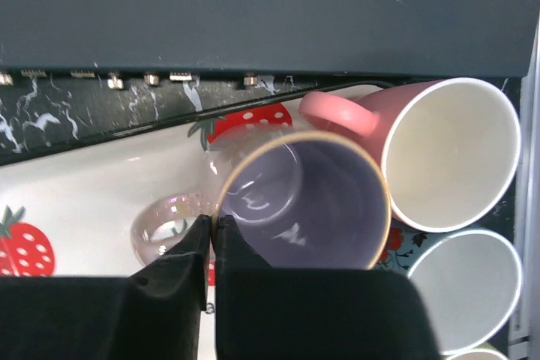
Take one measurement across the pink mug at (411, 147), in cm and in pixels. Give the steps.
True size ~ 7.9 cm
Opposite edges: (406, 85), (420, 230)
Size in pixels = sqrt((420 - 406)**2 + (230 - 85)**2) = 146 px
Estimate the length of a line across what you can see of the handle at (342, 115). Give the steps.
True size ~ 4.2 cm
Opposite edges: (300, 104), (376, 125)
Size in pixels = sqrt((376 - 300)**2 + (125 - 104)**2) = 79 px
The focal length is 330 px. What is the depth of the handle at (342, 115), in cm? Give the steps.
Depth = focal length * true size / size in pixels = 330 * 4.2 / 79 = 17.5 cm
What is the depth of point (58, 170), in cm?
23.2
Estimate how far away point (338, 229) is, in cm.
18.7
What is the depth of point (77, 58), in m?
0.19
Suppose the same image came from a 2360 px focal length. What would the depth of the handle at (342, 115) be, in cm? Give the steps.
Depth = focal length * true size / size in pixels = 2360 * 4.2 / 79 = 125.5 cm
